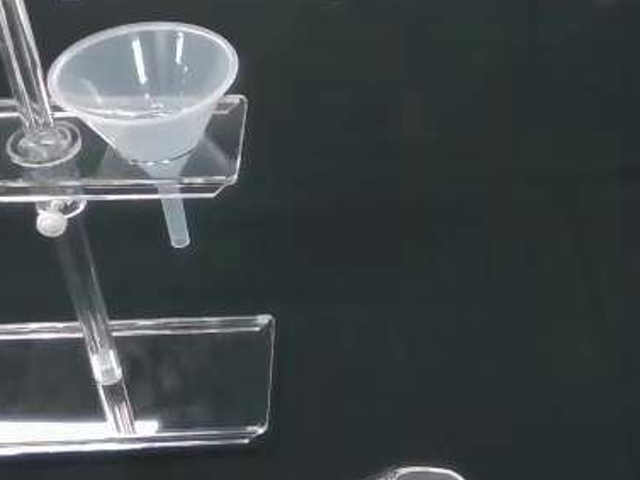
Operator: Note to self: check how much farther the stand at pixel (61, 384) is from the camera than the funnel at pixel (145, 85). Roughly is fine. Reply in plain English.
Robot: By about 5 inches.
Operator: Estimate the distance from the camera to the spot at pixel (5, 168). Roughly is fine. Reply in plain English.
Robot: 21 inches from the camera.
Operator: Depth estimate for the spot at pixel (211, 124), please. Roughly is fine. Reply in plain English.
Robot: About 21 inches from the camera.
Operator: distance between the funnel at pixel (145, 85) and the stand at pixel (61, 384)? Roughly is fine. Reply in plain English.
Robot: Straight line: 9 inches.
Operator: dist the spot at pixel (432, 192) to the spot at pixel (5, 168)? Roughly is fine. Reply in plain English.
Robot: roughly 14 inches
